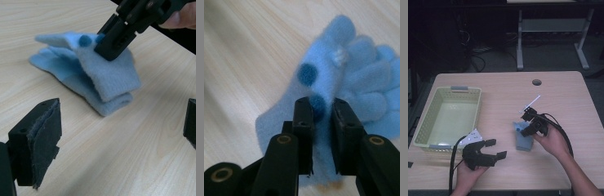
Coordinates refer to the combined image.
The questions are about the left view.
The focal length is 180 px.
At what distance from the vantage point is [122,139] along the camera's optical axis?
0.188 meters

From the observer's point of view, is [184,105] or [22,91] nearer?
[22,91]

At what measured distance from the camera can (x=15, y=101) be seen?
0.180 metres

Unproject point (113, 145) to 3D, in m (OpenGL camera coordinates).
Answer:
(0.016, -0.048, -0.179)

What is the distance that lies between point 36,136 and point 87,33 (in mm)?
139

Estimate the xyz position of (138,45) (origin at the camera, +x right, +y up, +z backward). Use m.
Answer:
(0.084, 0.110, -0.365)

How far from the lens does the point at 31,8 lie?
0.321 meters

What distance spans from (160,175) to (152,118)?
75mm

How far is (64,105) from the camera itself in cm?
19.5

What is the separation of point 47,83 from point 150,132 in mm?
134

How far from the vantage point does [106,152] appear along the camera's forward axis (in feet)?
0.563

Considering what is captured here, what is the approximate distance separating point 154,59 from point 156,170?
0.233m

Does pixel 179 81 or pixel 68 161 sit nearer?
pixel 68 161

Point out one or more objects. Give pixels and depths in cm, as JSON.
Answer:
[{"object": "gloves", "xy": [106, 77], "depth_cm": 18.1}]

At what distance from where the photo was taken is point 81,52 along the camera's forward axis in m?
0.178

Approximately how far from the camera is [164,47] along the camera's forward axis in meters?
0.401

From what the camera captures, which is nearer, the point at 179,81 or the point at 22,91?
the point at 22,91

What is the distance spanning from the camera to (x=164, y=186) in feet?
0.539
